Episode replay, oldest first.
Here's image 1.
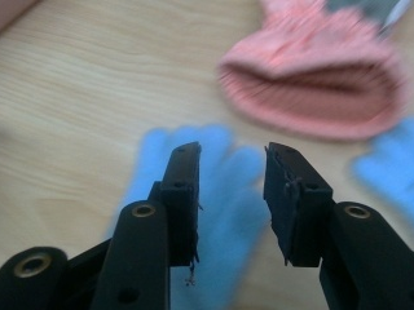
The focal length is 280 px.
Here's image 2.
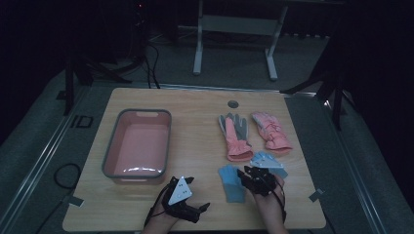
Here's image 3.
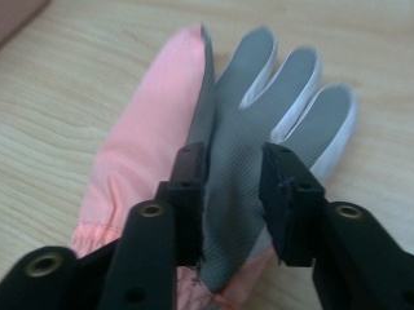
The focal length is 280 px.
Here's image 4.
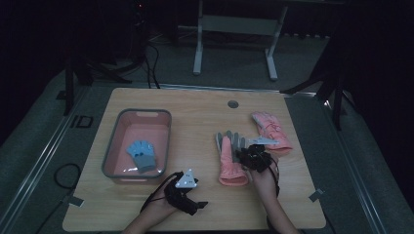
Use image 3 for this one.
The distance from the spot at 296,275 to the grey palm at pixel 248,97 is 3.7 inches.
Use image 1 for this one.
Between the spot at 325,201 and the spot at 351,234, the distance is 0.5 inches.
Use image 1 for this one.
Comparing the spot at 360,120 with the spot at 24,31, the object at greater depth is the spot at 24,31.
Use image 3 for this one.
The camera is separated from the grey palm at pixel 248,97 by 6.1 inches.
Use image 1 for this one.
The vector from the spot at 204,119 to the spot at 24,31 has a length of 7.7 inches.
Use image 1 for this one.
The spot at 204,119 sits 7.3 inches from the camera.
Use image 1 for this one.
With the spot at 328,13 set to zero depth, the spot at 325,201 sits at -3.7 inches.
